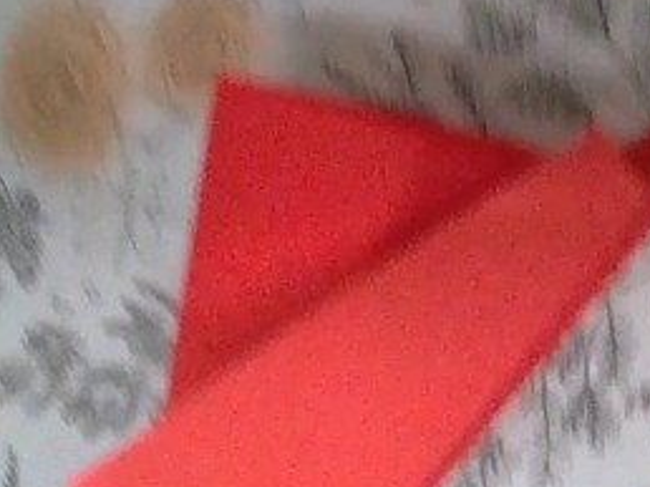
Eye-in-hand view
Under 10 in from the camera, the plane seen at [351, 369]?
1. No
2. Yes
2
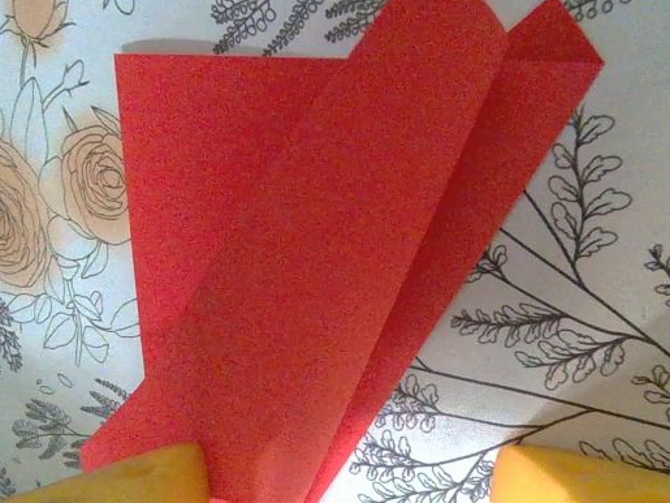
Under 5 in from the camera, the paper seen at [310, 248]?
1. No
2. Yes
2
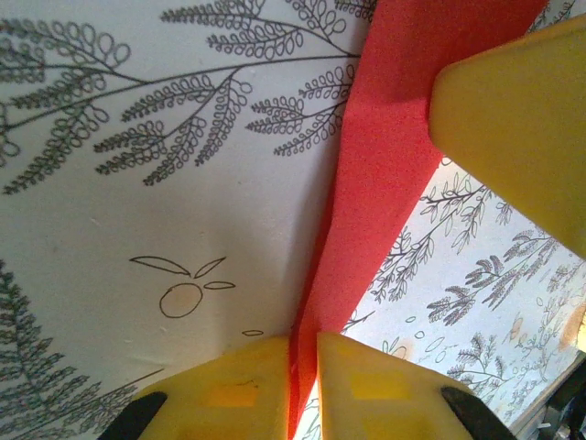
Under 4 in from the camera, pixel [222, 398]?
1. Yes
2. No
1
